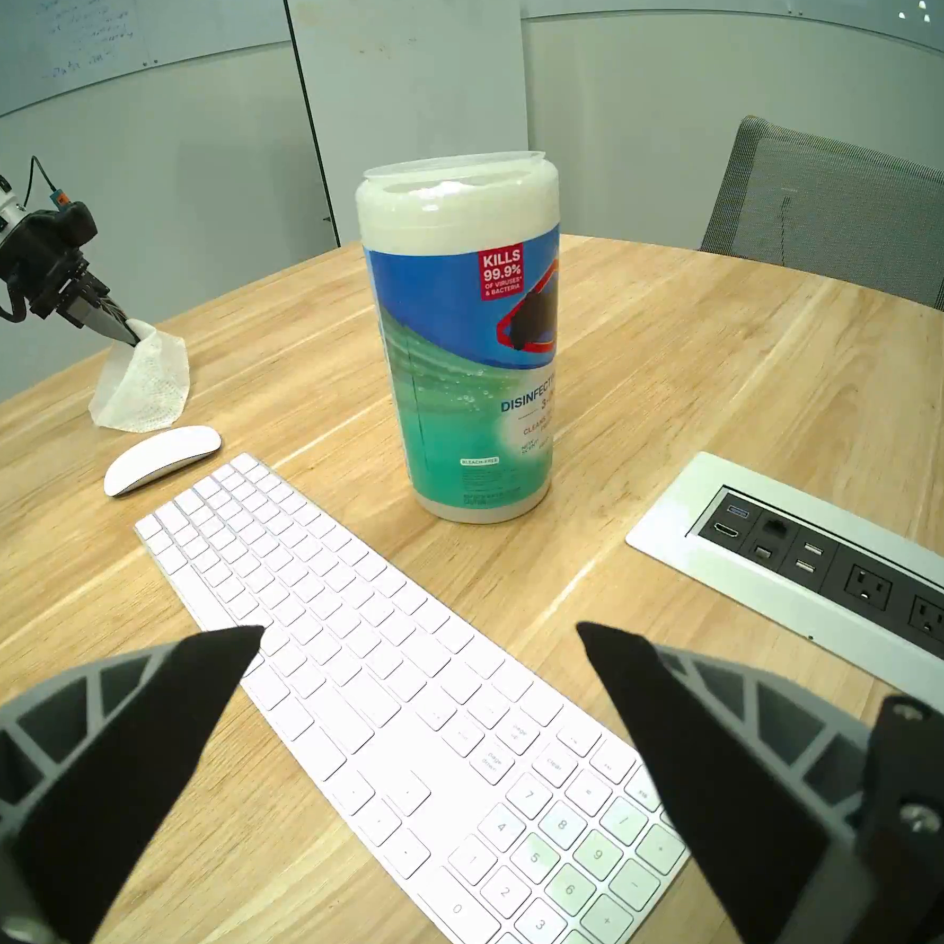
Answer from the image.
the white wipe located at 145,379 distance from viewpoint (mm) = 542
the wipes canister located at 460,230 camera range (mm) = 230
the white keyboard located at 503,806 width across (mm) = 114
